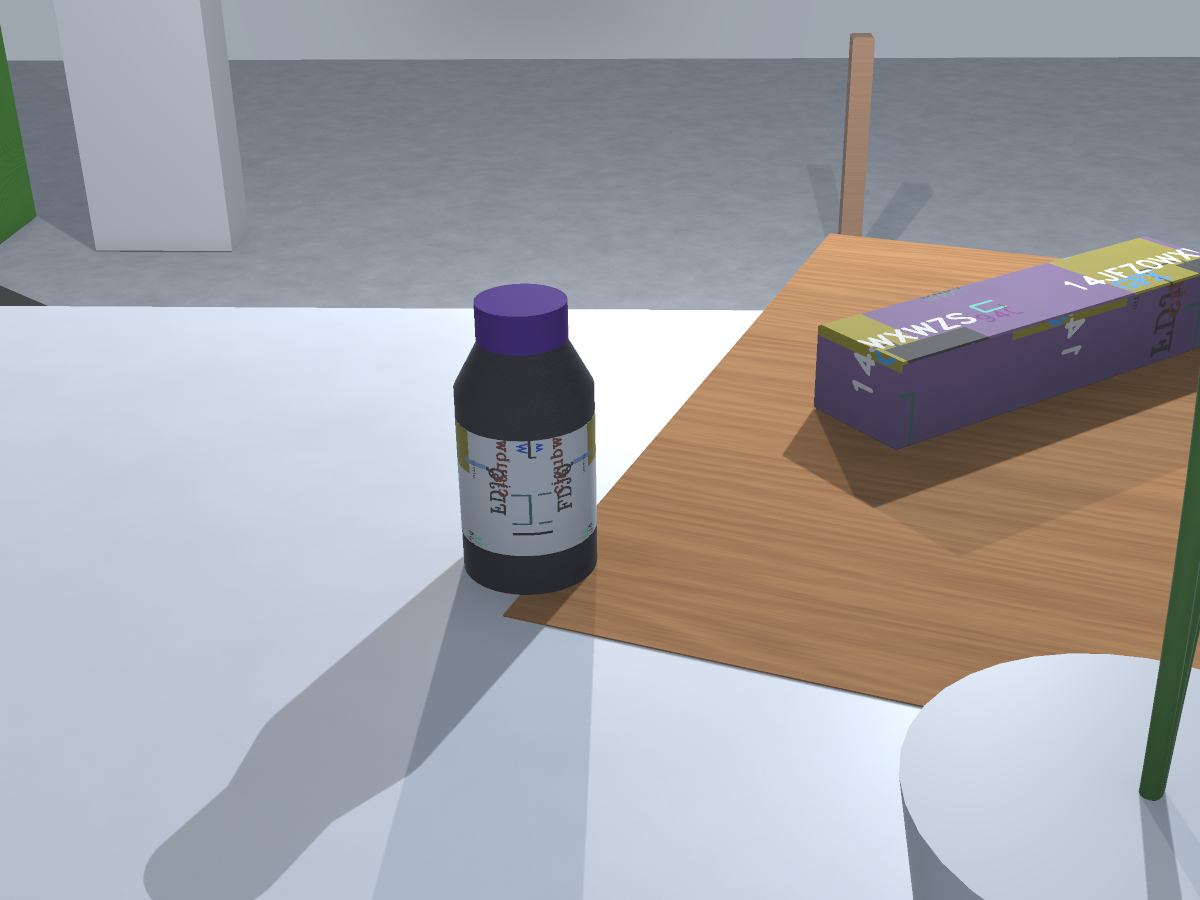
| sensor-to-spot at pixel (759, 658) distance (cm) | 45 |
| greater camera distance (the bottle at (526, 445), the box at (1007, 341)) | box |
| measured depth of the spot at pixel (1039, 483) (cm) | 56 |
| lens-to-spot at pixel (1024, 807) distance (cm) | 27 |
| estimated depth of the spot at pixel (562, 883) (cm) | 37 |
